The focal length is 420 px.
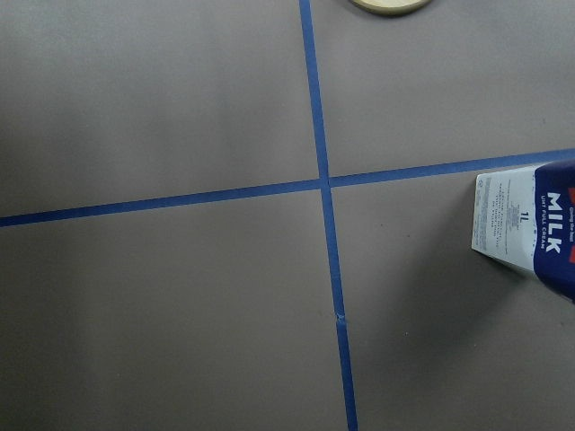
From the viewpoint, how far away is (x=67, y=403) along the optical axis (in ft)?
1.435

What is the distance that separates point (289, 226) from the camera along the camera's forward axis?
15.89 inches

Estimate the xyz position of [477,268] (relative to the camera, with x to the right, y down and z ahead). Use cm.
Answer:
(17.7, 4.8, 39.0)

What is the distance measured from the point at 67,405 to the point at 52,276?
13.8 centimetres

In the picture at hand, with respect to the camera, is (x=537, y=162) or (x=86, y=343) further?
(x=86, y=343)

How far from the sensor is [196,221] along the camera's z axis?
0.411m

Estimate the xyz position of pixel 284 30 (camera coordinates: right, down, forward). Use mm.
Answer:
(-3, -175, 390)

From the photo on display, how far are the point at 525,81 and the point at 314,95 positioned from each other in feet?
0.619

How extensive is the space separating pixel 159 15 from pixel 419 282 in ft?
1.166

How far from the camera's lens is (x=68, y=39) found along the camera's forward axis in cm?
41.0

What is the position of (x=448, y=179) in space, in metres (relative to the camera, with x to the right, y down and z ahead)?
(0.149, -0.036, 0.387)

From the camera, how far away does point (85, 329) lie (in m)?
0.430

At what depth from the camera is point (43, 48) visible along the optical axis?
413 mm

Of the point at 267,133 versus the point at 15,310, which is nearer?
the point at 267,133

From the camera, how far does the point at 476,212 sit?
1.237ft

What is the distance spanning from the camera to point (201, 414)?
42.5 centimetres

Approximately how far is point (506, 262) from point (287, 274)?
0.190m

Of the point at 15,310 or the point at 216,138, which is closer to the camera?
the point at 216,138

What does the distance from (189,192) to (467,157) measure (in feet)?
0.870

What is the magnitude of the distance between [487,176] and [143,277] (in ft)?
1.105

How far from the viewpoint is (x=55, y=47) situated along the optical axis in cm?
41.2
